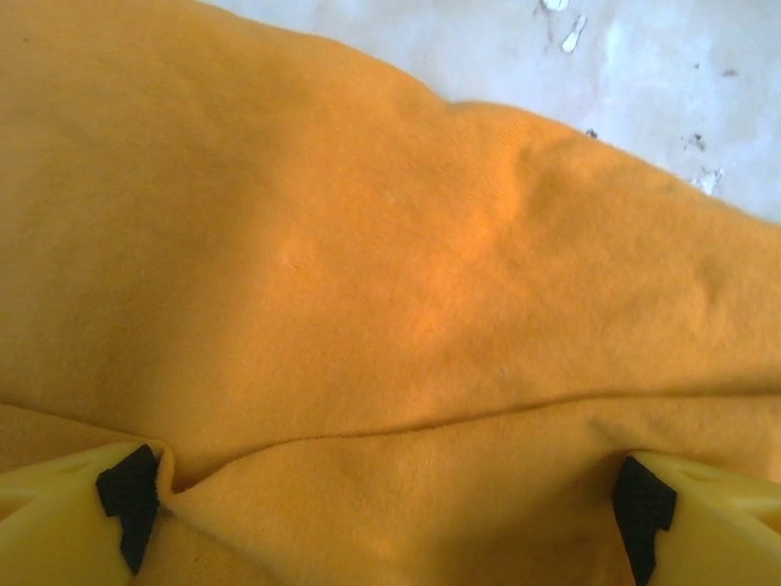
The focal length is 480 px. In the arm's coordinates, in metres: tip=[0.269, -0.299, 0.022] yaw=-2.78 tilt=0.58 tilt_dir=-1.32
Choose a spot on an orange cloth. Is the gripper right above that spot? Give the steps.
Orange cloth: at (399, 316)
Where the gripper would land: (386, 472)
Offset right in the picture ≈ 0.003 m
Offset up in the picture ≈ 0.031 m
Picture right, in the arm's axes = (cos(yaw), sin(yaw)) = (cos(-2.78), sin(-2.78)) = (-0.935, -0.354)
Picture up, in the arm's axes = (-sin(yaw), cos(yaw)) = (0.354, -0.935)
Move = offset right × picture right + offset up × picture up = 0.003 × (-0.935, -0.354) + 0.031 × (0.354, -0.935) = (0.008, -0.030) m
Goal = tip + move = (0.269, -0.299) + (0.008, -0.030) = (0.277, -0.329) m
Distance to move = √(0.008² + (-0.030)²) = 0.031 m
Lined up (within 0.02 m)? 0.031 ≥ 0.02, so no
